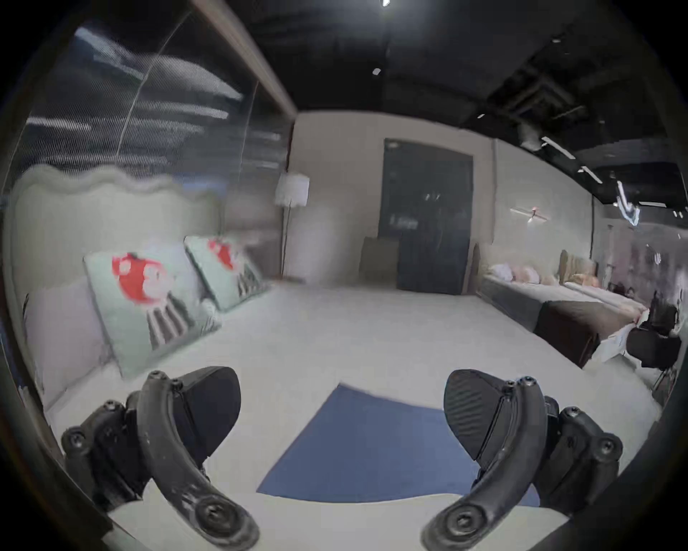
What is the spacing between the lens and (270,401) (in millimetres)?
378

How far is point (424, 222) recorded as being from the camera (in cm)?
272.4

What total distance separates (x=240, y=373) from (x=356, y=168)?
283.8 cm

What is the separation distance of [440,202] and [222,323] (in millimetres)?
2985

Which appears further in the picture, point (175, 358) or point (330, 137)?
point (330, 137)

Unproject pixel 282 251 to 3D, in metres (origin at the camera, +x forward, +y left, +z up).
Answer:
(2.770, 0.876, 0.339)

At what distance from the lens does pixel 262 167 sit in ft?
6.509

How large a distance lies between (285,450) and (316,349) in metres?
0.361

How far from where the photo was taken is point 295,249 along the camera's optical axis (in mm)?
2836

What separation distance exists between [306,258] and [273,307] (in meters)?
1.994

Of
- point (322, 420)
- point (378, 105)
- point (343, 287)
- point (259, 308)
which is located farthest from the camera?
point (378, 105)

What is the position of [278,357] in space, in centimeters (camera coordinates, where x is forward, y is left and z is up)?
(54.7, 19.5, -24.2)

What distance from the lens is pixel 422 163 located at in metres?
2.546

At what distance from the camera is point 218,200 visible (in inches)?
50.47

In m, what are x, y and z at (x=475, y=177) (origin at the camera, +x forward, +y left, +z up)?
(2.513, -2.026, 1.516)

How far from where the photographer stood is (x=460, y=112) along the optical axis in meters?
1.926

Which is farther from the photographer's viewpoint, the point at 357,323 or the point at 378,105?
the point at 378,105

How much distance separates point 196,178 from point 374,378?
154.9 cm

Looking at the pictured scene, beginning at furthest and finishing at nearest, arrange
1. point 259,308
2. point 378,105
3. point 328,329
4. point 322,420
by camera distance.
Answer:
point 378,105, point 259,308, point 328,329, point 322,420

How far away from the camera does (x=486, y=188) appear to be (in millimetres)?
2524

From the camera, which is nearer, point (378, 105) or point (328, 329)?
point (328, 329)

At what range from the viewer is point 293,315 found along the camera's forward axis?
85.7cm

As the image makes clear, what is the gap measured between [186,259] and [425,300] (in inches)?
52.99
